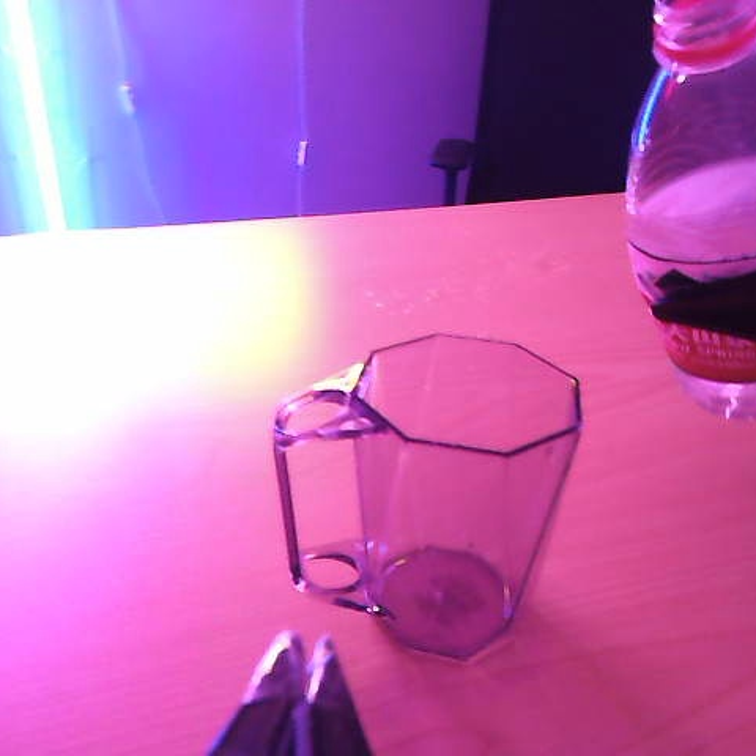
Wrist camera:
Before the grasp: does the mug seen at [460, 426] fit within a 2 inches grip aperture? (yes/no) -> No
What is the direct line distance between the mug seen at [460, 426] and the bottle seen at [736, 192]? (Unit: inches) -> ~5.2 inches
